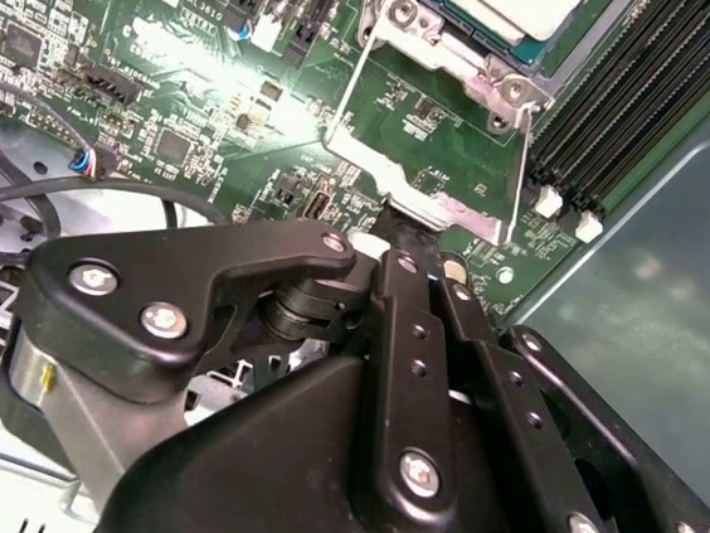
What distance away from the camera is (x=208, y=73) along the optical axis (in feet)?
0.584

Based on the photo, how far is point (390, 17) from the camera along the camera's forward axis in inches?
6.36

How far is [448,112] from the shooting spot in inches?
7.17

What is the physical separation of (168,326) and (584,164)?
169mm

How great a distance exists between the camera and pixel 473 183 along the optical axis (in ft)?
0.646

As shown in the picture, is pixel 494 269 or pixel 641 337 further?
pixel 494 269

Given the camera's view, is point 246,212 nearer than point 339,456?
No

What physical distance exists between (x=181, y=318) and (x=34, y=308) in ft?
0.063

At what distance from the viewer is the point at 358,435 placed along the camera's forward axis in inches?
2.83

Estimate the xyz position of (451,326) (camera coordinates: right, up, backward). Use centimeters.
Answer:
(2.2, -1.4, -11.2)

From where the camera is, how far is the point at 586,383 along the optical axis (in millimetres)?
112

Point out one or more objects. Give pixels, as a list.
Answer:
- cpu cover [412, 178]
- thin wire lever [521, 169]

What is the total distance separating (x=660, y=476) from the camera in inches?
3.54

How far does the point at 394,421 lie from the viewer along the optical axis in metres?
0.069

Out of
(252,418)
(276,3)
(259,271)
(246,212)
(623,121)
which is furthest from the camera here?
(246,212)

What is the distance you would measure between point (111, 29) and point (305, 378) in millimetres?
154

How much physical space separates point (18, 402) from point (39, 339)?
0.052 feet

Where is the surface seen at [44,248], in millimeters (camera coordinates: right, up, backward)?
(-45, 3, -72)
